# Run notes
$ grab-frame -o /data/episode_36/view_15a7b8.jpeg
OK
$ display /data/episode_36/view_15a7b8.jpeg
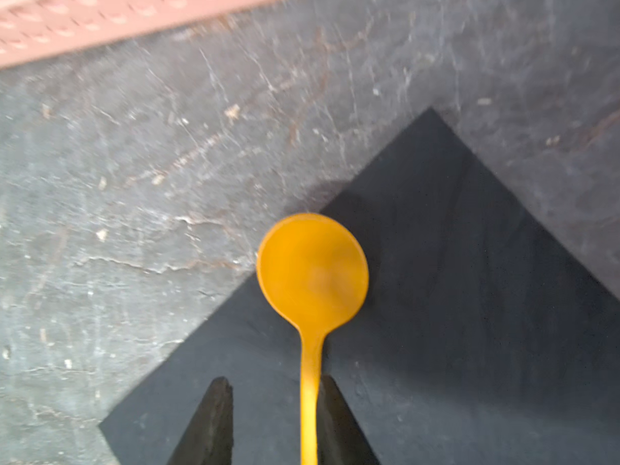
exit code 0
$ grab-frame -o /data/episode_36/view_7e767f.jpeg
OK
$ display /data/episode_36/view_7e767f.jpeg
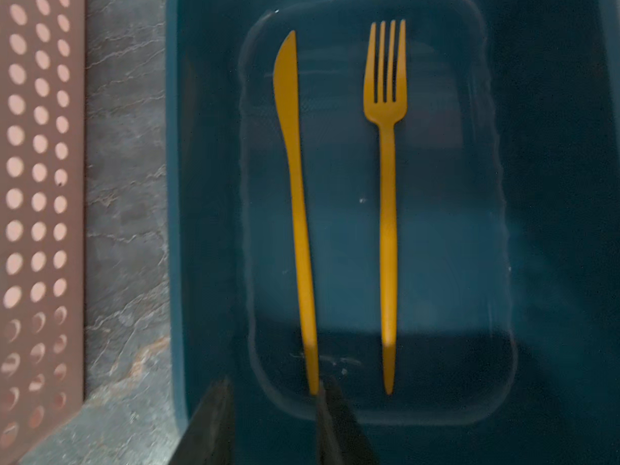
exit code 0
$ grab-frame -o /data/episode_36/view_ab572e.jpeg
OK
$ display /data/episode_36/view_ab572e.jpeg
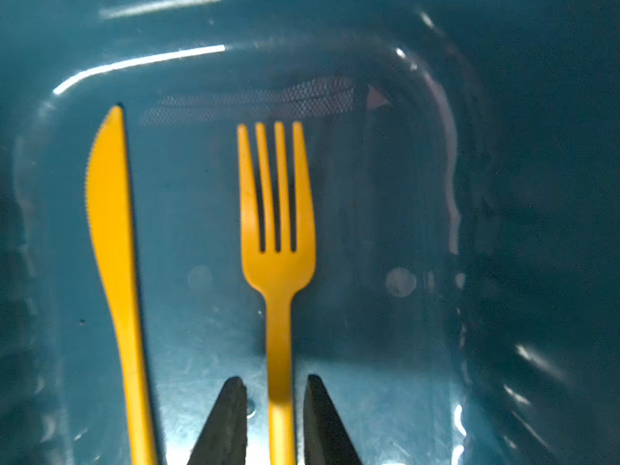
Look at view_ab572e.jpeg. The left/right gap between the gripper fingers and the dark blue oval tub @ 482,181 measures 56 millimetres right.
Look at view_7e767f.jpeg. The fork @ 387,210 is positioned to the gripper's right.
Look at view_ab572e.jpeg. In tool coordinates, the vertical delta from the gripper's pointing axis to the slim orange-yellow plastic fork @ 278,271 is 24 millimetres up.
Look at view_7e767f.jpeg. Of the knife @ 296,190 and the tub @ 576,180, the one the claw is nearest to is the knife.
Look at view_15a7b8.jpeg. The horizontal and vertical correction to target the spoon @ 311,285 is 16 millimetres right and 5 millimetres up.
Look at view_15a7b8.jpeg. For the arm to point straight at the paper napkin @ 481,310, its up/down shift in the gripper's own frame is 5 millimetres up.
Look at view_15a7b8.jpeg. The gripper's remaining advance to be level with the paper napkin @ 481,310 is 28 millimetres.
